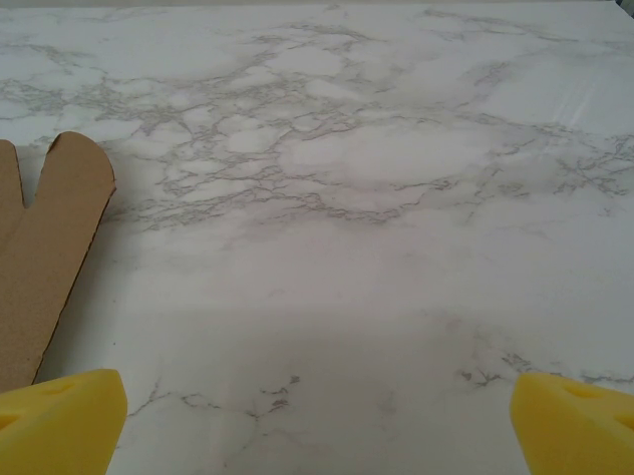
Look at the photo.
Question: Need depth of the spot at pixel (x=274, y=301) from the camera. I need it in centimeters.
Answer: About 17.4cm

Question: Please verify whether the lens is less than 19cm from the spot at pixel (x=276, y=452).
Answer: Yes

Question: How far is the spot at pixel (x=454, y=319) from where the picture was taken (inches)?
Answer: About 6.6in

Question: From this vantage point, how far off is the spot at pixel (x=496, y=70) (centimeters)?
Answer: About 28.8cm

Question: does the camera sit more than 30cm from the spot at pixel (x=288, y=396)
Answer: No

